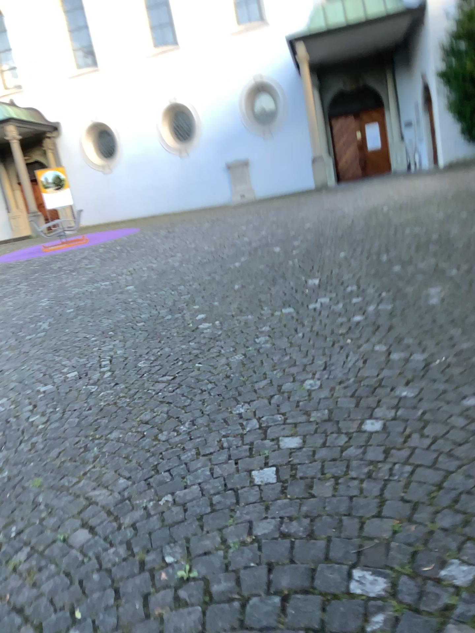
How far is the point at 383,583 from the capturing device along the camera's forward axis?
1468mm

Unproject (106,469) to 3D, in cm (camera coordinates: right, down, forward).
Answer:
(-61, 76, 248)

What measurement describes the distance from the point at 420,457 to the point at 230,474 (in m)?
0.76

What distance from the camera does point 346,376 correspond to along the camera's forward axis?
277 cm

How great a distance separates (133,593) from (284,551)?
1.62ft

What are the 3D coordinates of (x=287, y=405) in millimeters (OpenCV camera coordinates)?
(254, 481, 2637)

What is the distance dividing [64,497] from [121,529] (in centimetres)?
46

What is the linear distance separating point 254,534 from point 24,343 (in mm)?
3772

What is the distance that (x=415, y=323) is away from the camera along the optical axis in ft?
10.5

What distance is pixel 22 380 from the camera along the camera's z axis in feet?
13.0

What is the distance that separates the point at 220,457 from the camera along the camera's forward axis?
2340 mm

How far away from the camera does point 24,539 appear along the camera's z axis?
209 cm

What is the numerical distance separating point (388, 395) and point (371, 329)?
920 mm

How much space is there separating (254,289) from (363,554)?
351cm

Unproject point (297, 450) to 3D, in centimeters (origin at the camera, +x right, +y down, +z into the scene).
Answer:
(26, 59, 222)

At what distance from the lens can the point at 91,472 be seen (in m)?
2.49

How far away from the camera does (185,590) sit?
1.62 m

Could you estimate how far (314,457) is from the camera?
213 cm
